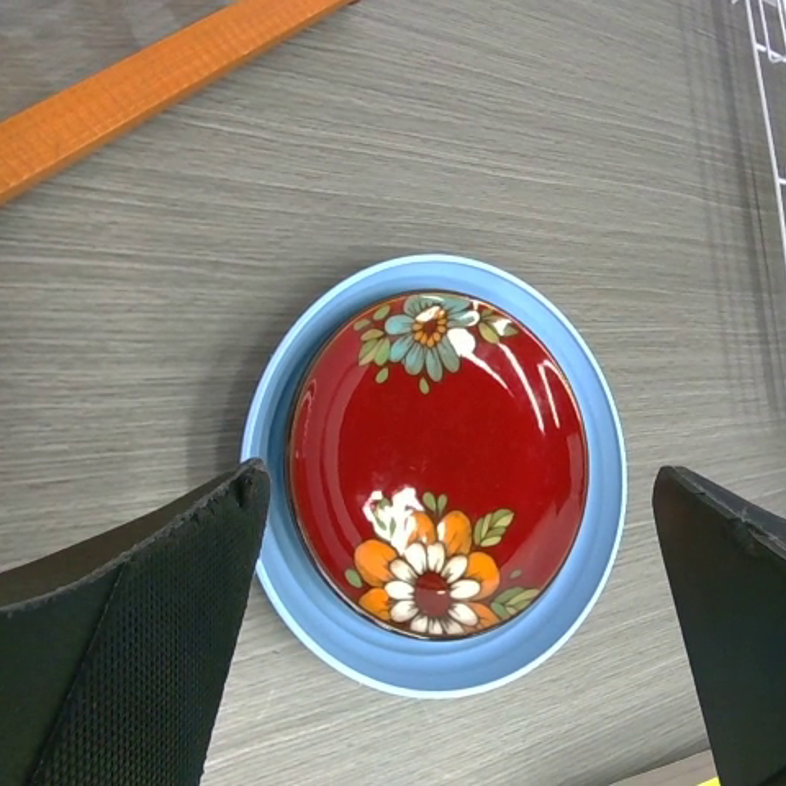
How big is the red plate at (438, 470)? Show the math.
True size ~ 15.4 cm
Opposite edges: (438, 293), (438, 637)
Apparent size = 637 - 293 = 344 px
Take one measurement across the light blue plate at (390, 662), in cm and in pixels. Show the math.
True size ~ 19.3 cm
Opposite edges: (405, 257), (466, 693)
Apparent size = sqrt((466 - 405)**2 + (693 - 257)**2) = 440 px
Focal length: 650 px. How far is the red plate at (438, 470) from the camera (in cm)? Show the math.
Distance = focal length * true size / apparent size = 650 * 15.4 / 344 = 29.1 cm
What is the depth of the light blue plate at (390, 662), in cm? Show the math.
Distance = focal length * true size / apparent size = 650 * 19.3 / 440 = 28.5 cm
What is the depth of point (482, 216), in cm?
35.1
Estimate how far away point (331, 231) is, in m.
0.30
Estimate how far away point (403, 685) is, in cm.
26.2
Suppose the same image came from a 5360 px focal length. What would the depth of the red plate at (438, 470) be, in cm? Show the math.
Distance = focal length * true size / apparent size = 5360 * 15.4 / 344 = 240.0 cm
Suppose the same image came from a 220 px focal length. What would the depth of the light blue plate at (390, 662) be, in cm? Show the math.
Distance = focal length * true size / apparent size = 220 * 19.3 / 440 = 9.7 cm
